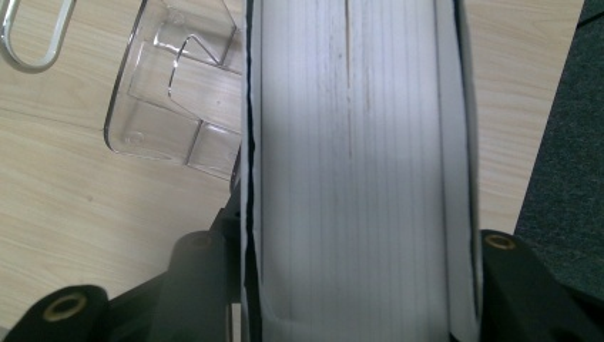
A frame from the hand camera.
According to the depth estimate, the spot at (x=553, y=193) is 90.7 centimetres from the camera.
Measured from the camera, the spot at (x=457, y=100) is 6.2 centimetres away.
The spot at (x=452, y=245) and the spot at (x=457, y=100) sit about 2.9 centimetres from each other.
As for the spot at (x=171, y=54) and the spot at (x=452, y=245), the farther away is the spot at (x=171, y=54).
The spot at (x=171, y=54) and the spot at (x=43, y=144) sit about 16.2 centimetres from each other.
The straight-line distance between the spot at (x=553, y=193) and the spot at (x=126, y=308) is 115.0 centimetres.
